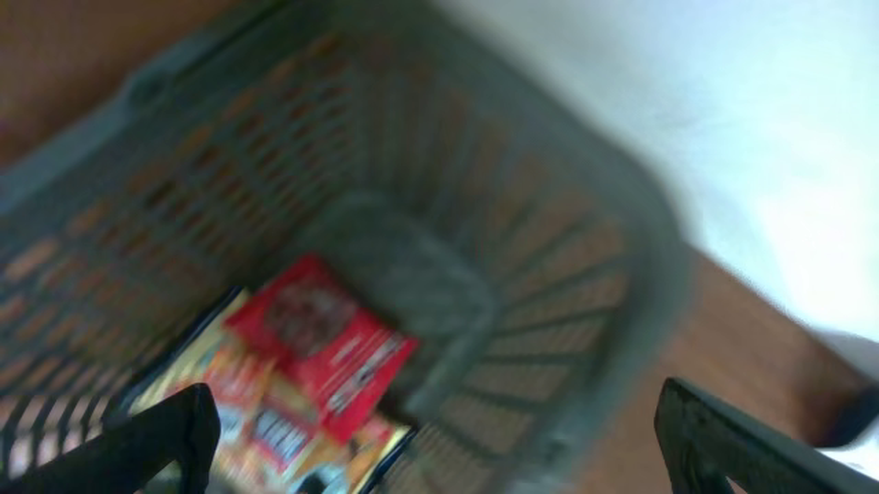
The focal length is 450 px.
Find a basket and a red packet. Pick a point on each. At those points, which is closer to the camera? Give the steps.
Basket: at (327, 132), depth ≈ 37.5 cm
Red packet: at (304, 323), depth ≈ 41.9 cm
Compare the depths: 37.5 < 41.9
Closer: basket
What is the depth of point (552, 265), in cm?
41.3
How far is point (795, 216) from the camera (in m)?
0.45
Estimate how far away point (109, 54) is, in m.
0.49
